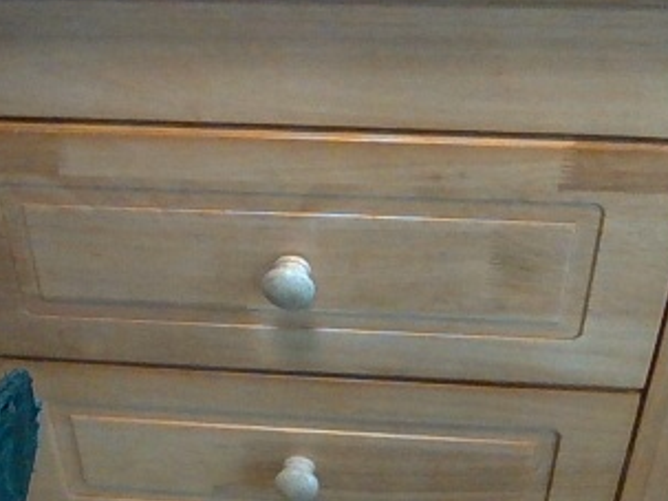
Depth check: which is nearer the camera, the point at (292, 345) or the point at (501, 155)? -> point at (501, 155)
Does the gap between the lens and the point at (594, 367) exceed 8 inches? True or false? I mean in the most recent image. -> true
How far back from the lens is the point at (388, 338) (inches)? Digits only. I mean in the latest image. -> 18.3
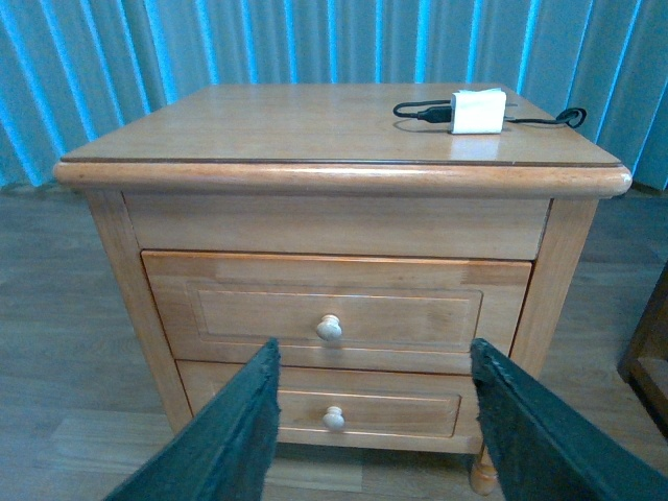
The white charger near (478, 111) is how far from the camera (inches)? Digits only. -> 15.3
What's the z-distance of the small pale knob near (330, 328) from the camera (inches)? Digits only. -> 16.4
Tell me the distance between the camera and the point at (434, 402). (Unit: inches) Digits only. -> 19.2
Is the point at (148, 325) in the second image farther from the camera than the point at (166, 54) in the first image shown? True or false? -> true
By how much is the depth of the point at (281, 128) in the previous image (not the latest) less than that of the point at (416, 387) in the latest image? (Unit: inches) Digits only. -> 2.8
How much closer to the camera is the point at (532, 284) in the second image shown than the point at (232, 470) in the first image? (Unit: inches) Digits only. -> 5.9
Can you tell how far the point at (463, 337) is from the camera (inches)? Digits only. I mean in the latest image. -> 16.9
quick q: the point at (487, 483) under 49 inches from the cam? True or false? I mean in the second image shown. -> true
